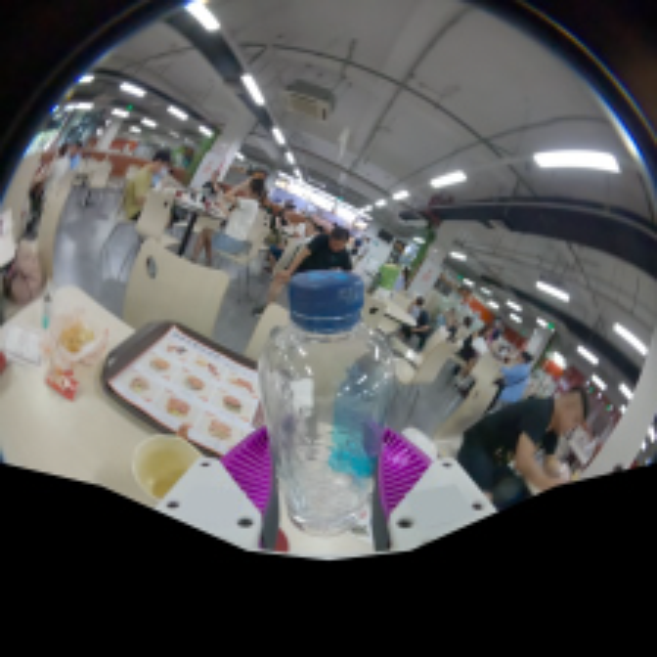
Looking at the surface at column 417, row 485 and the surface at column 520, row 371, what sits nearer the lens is the surface at column 417, row 485.
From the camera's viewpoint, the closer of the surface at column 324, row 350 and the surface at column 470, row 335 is the surface at column 324, row 350.
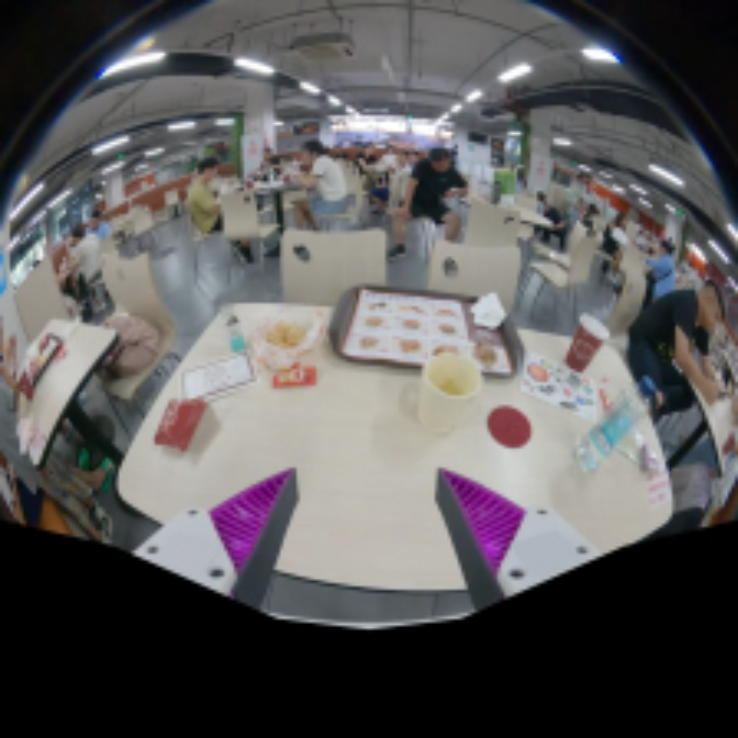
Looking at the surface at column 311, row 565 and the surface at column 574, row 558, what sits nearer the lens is the surface at column 574, row 558.
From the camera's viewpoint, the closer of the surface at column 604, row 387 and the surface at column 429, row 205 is the surface at column 604, row 387.
